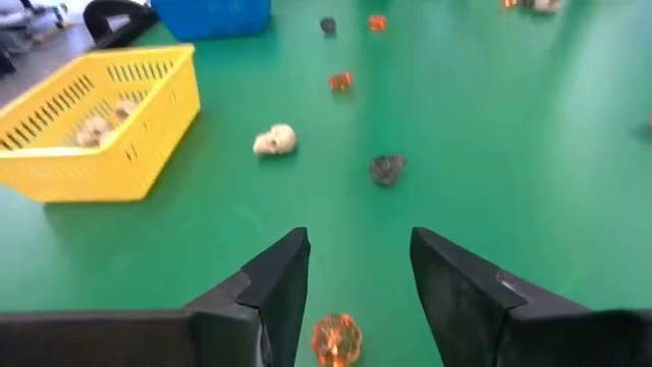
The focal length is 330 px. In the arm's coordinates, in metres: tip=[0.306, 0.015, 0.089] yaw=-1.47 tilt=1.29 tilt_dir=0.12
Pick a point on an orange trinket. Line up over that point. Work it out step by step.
Orange trinket: pixel (334, 337)
Going straight down, the gripper lands at: (364, 360)
Error right in the image ≈ -0.014 m
Error up in the image ≈ 0.010 m
Image right, in the arm's axes = (cos(yaw), sin(yaw)) = (cos(-1.47), sin(-1.47)) = (0.101, -0.995)
Image up, in the arm's axes = (-sin(yaw), cos(yaw)) = (0.995, 0.101)
Move = error right · image right + error up · image up = -0.014 · (0.101, -0.995) + 0.010 · (0.995, 0.101) = (0.009, 0.015) m
Goal = tip + move = (0.306, 0.015) + (0.009, 0.015) = (0.315, 0.030) m
Distance to move = √(0.009² + 0.015²) = 0.017 m
Lined up before the move (within 0.02 m)? 0.017 < 0.02, so yes
